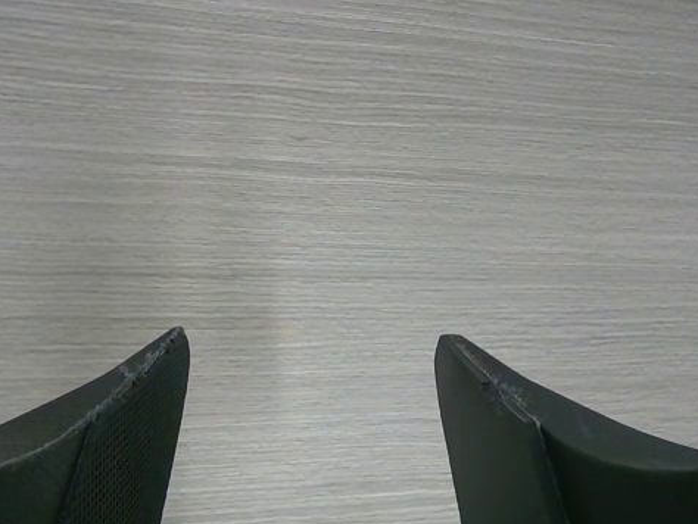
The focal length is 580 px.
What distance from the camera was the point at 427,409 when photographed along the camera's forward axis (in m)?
0.362

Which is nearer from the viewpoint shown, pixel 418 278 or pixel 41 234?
pixel 41 234

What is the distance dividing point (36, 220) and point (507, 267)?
286mm

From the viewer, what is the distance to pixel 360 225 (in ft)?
1.178

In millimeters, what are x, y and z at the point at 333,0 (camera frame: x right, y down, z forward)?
(-10, -164, 365)

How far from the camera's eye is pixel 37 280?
1.026 ft

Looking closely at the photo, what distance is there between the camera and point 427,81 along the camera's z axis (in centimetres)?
37.6

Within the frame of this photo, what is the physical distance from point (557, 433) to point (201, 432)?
28.2 cm

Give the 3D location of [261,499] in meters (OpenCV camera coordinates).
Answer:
(-0.052, 0.140, 0.334)

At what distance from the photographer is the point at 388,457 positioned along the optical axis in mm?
354

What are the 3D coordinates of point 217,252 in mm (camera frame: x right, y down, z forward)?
(-77, -5, 337)

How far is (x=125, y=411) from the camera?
9.9 centimetres

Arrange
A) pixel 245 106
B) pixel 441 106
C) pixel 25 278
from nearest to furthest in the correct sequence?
pixel 25 278 < pixel 245 106 < pixel 441 106

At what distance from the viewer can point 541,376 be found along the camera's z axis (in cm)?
38.2

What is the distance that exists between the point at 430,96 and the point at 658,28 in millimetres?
186

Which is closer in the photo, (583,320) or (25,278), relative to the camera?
(25,278)

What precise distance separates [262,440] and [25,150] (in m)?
0.213

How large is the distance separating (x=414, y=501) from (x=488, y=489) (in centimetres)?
27.3

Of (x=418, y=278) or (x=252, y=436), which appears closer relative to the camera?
(x=252, y=436)

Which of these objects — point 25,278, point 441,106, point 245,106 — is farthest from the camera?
point 441,106

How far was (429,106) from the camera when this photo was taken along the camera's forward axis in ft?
1.231

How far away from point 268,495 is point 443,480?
0.110m

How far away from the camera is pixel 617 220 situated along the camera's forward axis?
1.323 ft
